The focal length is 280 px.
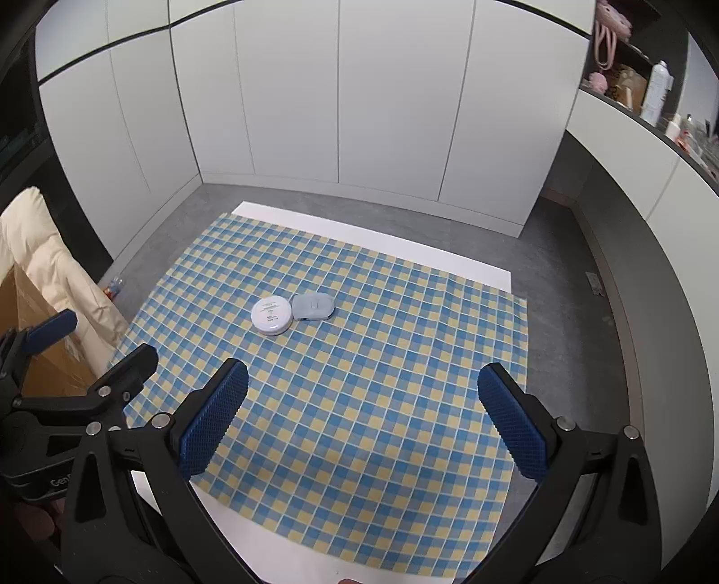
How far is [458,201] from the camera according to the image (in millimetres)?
1155

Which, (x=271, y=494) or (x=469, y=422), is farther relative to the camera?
(x=469, y=422)

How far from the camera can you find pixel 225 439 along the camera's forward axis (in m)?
0.255

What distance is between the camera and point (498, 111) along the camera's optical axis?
0.785 meters

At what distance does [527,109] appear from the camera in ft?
2.397

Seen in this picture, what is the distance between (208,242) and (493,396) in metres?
0.507

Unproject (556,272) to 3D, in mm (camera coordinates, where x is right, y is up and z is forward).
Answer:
(919, 49, 1068)

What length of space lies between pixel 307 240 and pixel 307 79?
0.856 metres

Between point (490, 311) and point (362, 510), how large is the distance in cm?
31.8

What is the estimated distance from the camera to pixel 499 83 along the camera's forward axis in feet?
2.295

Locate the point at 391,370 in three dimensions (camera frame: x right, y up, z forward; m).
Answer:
(0.037, -0.106, 0.323)

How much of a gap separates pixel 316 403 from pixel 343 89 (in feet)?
3.504

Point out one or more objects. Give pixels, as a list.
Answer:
- cream cushion (41, 252)

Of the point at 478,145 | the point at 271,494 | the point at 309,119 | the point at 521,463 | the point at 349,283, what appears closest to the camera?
the point at 521,463

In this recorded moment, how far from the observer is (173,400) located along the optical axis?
0.274 metres

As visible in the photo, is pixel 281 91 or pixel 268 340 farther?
pixel 281 91

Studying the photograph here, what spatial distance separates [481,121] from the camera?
84.0 centimetres

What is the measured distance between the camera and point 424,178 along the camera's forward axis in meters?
1.113
